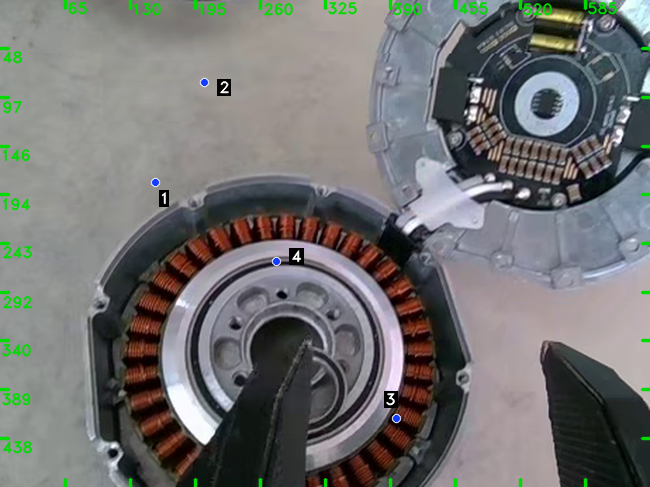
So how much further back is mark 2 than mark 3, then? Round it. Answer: roughly 7 cm
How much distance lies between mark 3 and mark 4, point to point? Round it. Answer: roughly 5 cm
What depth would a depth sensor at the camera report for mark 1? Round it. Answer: roughly 18 cm
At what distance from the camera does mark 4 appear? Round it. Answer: roughly 15 cm
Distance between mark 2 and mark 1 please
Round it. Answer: roughly 5 cm
